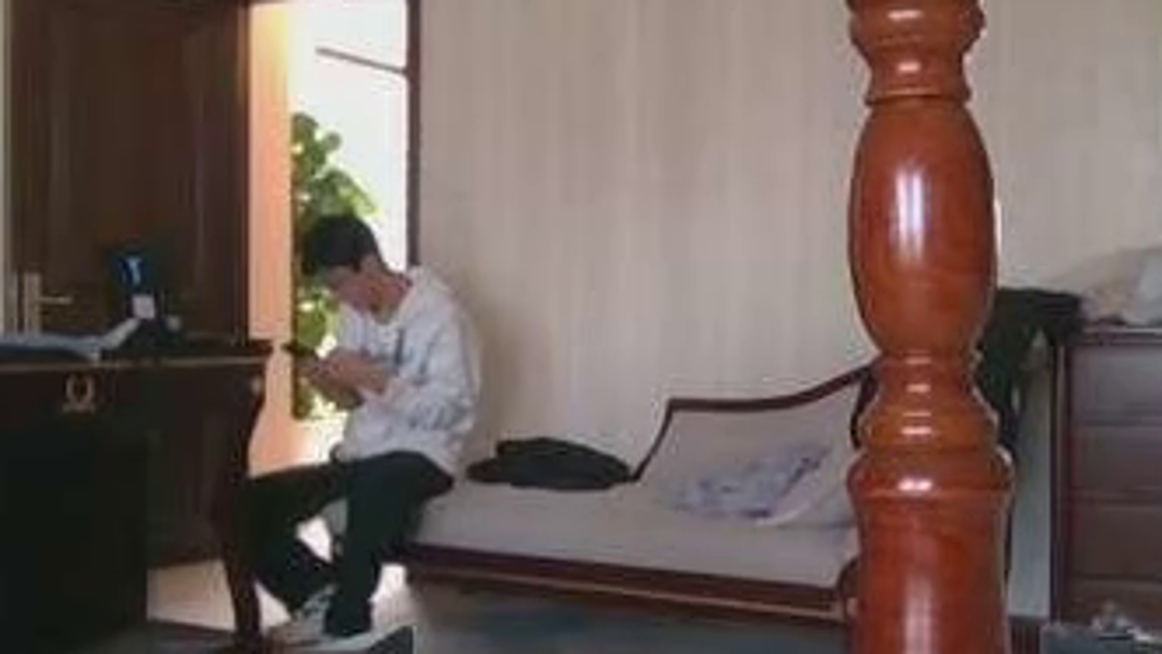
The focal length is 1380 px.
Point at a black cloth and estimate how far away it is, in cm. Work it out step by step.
Position in the image: (383, 491)
Opposite edges: (279, 596), (364, 460)
Apparent span = √((364 - 279)² + (596 - 460)²) = 160 px
Real span ≈ 45.0 cm
Depth = focal length · real span / apparent span = 1380 · 45.0 / 160 = 388.1 cm
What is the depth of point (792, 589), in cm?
320.9
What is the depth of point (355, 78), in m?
5.03
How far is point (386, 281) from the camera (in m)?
3.71
